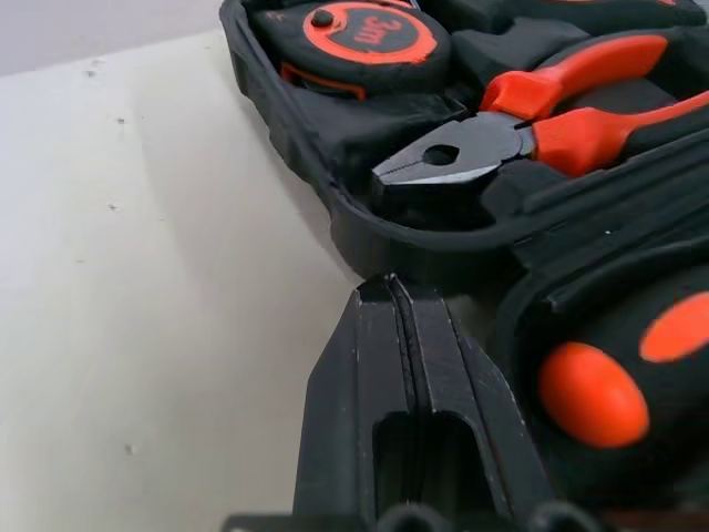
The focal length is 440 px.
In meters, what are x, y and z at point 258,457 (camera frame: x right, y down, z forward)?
(-0.022, 0.043, 0.098)

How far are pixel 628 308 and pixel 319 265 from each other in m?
0.079

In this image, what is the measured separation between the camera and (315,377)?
6.5cm

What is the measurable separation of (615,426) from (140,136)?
0.562 ft

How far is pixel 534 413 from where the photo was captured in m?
0.093

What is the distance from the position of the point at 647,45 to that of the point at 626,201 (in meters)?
0.065

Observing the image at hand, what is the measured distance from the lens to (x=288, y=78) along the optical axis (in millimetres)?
131

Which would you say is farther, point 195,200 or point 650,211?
point 195,200

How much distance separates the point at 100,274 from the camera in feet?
0.411

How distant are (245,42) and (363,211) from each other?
7.2 cm

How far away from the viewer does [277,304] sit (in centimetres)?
12.2

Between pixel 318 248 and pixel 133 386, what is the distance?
0.202 ft

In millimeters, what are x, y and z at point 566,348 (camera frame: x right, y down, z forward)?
(44, 17, 91)

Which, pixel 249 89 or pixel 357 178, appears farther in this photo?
pixel 249 89

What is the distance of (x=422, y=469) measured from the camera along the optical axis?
2.46 inches

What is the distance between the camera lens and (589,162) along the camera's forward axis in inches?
4.28

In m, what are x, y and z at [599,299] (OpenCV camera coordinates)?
(0.052, 0.007, 0.093)

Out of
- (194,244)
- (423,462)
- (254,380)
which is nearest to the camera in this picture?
(423,462)

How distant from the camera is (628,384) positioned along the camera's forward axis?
0.273ft

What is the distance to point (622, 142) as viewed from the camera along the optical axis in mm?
110

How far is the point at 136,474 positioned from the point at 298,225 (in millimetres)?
79

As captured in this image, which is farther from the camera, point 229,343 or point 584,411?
point 229,343

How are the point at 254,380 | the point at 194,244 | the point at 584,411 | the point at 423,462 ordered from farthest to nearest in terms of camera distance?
1. the point at 194,244
2. the point at 254,380
3. the point at 584,411
4. the point at 423,462
